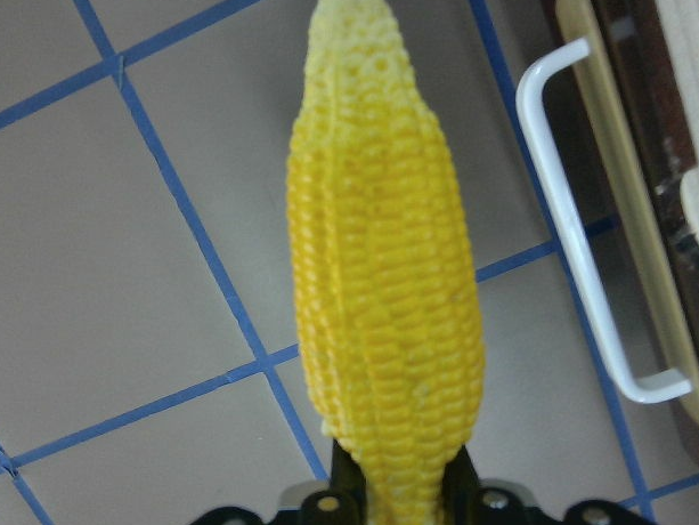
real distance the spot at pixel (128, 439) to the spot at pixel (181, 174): 8.7 inches
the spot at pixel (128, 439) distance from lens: 16.8 inches
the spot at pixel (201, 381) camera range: 16.3 inches
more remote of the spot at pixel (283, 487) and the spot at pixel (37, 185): the spot at pixel (283, 487)
